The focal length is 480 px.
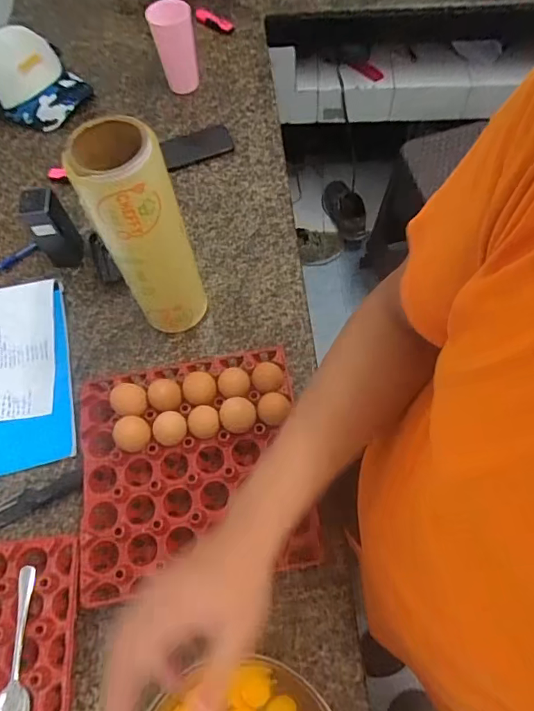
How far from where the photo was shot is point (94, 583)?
1.849 ft

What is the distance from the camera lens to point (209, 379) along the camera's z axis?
0.645 m

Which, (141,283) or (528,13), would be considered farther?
(528,13)

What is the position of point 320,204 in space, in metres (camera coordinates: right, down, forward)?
(0.211, -0.601, 1.916)

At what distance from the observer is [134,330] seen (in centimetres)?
76.6

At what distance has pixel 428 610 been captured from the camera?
0.357 metres

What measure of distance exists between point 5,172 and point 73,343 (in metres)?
0.417

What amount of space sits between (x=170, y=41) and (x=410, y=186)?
3.058 ft

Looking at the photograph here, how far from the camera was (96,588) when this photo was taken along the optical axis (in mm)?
565

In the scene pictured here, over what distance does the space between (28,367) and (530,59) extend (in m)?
1.446

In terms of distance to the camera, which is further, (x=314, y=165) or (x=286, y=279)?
(x=314, y=165)

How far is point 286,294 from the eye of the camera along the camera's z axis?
2.548 feet

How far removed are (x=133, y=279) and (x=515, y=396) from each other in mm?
501

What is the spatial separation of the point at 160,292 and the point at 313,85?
3.173ft

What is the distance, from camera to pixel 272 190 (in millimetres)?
878

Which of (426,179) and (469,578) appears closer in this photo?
(469,578)

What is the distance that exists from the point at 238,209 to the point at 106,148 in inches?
14.00

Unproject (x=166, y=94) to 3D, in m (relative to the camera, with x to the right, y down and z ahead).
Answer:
(-0.214, -0.554, 1.020)

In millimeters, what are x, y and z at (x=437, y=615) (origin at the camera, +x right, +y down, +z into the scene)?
(122, 187, 345)

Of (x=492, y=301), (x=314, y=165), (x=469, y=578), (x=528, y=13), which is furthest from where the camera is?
(x=314, y=165)

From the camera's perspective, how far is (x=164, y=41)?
923 millimetres

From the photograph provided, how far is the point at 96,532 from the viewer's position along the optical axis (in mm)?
583

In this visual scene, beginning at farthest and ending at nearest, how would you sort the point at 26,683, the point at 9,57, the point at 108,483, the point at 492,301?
the point at 9,57
the point at 108,483
the point at 26,683
the point at 492,301
